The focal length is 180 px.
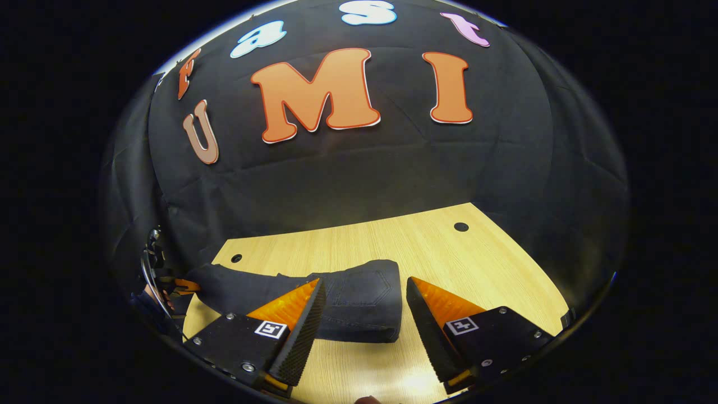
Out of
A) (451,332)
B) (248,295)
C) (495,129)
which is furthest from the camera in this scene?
(495,129)

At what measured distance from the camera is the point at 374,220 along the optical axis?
696 mm

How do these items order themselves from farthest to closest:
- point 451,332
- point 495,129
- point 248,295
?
point 495,129 > point 248,295 > point 451,332

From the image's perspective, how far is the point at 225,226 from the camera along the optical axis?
0.67 m

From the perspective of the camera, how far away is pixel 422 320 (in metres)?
0.10

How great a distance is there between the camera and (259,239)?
67.0cm

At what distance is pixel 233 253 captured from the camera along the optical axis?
589 mm

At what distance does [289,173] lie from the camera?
21.31 inches

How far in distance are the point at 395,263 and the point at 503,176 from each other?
2.112 feet

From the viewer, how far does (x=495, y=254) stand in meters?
0.42

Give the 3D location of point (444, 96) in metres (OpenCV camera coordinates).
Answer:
(0.256, -0.384, 0.412)

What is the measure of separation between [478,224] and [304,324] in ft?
2.25

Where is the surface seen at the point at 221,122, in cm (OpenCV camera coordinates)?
(-46.6, -32.0, 40.1)

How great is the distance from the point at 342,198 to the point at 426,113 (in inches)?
16.76

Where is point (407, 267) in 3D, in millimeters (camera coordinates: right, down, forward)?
(127, 187, 456)

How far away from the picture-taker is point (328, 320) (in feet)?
1.01

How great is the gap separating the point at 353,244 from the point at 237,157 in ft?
1.73

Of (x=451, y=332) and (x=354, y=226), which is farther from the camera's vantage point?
(x=354, y=226)

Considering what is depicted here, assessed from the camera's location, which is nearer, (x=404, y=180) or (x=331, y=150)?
(x=331, y=150)

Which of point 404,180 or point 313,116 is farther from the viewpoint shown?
point 404,180

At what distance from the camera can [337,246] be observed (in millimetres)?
587

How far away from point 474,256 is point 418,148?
1.353ft

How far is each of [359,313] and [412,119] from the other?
58.5 cm
